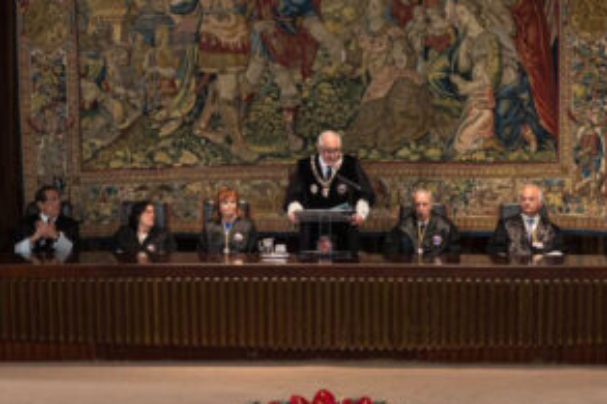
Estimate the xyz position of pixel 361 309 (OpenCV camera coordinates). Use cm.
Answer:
(30, 56, 752)

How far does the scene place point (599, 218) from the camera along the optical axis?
34.5ft

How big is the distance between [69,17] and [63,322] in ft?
12.4

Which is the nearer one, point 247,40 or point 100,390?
point 100,390

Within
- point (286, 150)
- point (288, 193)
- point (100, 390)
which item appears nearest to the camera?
point (100, 390)

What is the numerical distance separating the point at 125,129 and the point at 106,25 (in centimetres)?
78

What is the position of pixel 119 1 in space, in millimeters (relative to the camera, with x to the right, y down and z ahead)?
(-1363, -1484, 10765)

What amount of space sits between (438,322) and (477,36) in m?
3.70

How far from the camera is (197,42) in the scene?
35.3 ft

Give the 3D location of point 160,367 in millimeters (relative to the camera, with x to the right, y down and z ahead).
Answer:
(-744, 863, 7532)

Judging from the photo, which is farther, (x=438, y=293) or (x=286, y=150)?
(x=286, y=150)

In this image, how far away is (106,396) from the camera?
6678 millimetres

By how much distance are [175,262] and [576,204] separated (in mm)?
3953

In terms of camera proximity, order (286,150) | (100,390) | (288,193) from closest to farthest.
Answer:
1. (100,390)
2. (288,193)
3. (286,150)

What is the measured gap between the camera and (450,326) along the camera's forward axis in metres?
7.51

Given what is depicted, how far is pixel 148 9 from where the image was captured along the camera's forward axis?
10764 millimetres

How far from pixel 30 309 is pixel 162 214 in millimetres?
2512

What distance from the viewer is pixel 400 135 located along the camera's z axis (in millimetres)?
10691

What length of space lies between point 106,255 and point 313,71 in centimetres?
307

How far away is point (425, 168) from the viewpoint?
1063cm

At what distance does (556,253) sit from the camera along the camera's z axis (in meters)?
8.05

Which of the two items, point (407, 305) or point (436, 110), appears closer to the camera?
point (407, 305)

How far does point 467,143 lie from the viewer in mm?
10644
